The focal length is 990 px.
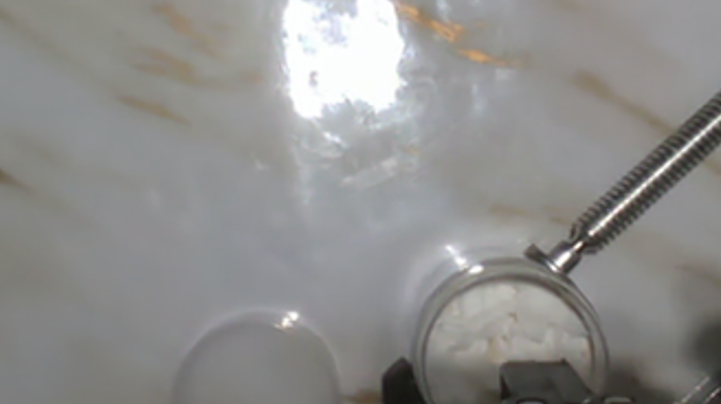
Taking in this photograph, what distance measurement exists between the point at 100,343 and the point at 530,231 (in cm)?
17.9

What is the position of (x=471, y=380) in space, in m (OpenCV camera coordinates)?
(0.038, 0.062, 0.346)

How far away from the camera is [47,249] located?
1.330 ft

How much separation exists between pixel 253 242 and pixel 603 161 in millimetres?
145

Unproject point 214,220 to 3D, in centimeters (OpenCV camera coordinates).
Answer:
(-5.9, 0.7, 40.4)

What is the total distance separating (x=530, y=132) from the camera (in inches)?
15.75

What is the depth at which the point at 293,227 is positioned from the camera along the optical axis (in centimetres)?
40.3

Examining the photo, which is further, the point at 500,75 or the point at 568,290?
the point at 500,75

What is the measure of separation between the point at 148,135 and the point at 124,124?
0.035 ft

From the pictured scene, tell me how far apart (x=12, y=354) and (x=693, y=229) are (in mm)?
279

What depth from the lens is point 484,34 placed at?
0.400m

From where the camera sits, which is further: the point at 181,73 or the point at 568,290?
the point at 181,73

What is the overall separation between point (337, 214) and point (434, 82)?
0.066 metres

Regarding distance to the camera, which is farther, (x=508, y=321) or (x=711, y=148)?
(x=711, y=148)

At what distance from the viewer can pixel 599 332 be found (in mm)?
342

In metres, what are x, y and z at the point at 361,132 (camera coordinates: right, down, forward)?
(0.000, -0.028, 0.402)

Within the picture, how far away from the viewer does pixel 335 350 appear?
40.3 centimetres

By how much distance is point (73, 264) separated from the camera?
405 millimetres

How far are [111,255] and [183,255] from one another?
2.9 centimetres

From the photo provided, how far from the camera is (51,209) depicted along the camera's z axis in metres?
0.405

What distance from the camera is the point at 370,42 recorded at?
1.316ft
